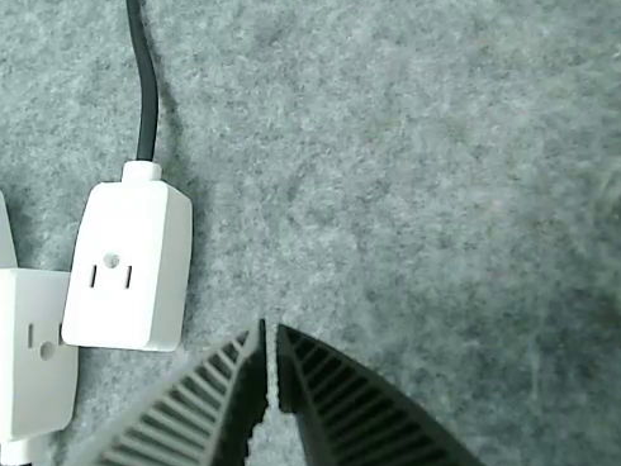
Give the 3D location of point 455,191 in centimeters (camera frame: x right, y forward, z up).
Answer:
(4.0, 15.7, 1.1)

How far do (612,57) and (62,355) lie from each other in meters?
0.180

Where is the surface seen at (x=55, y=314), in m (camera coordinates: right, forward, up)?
(-0.078, 0.177, -0.025)

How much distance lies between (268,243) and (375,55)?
6.7 cm

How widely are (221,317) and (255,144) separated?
0.056 meters

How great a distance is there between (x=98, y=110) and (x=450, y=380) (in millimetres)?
155

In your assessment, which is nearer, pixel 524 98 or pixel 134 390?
pixel 524 98

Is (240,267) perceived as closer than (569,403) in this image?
No

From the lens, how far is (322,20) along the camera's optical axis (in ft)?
0.610

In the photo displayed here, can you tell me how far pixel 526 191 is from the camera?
0.492ft

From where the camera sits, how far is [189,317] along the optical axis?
0.583 feet

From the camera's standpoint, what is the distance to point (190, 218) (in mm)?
182

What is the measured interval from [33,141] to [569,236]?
0.190 m

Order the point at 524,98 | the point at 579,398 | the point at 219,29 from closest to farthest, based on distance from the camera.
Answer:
the point at 579,398 → the point at 524,98 → the point at 219,29

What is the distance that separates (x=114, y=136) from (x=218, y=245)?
6.2 centimetres

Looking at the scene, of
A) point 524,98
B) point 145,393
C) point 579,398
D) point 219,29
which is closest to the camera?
point 579,398

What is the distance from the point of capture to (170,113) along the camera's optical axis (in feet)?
0.654

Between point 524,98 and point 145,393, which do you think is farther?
point 145,393

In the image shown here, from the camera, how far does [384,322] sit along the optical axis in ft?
0.509

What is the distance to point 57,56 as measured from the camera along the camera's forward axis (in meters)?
0.227

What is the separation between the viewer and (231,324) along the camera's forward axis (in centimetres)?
17.2

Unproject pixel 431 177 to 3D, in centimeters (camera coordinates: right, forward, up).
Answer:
(3.4, 16.1, 1.6)

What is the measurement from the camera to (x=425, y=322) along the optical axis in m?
0.151
